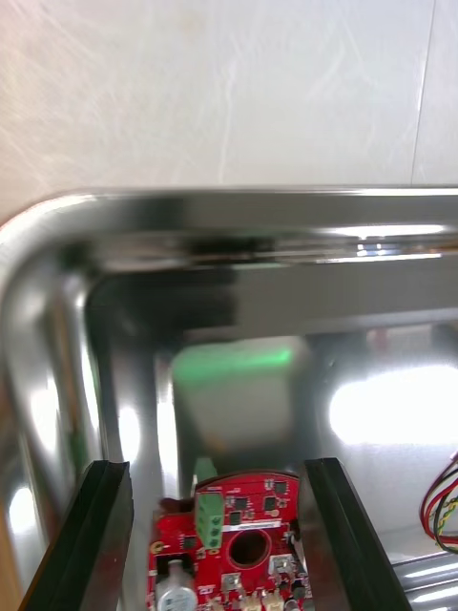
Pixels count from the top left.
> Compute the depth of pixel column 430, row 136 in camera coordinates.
About 141 millimeters.
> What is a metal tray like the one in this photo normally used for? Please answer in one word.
Holding
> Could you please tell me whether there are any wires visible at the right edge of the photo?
Yes, some wires are visible at the right edge.
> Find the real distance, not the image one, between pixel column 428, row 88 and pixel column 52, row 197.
About 140 millimeters.
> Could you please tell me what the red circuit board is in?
The red circuit board is in a shiny metal tray.
